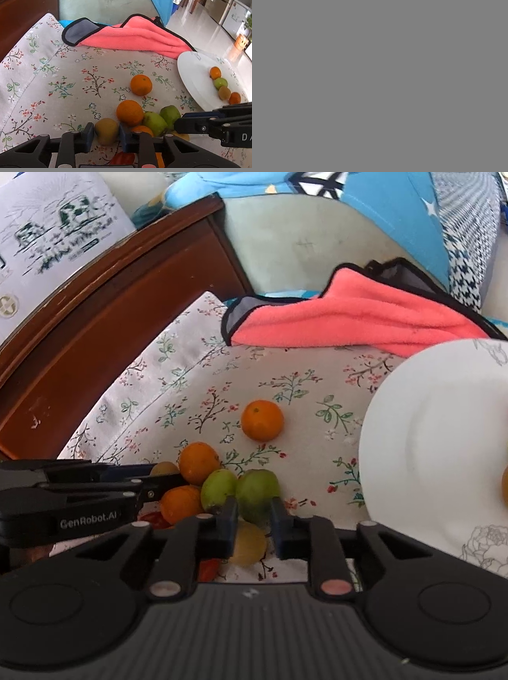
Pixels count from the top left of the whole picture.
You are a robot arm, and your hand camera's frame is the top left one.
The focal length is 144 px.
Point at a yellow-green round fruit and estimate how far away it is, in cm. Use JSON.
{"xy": [106, 130], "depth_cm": 14.5}
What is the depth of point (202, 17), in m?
1.964
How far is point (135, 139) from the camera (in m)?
0.105
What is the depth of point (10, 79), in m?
0.181
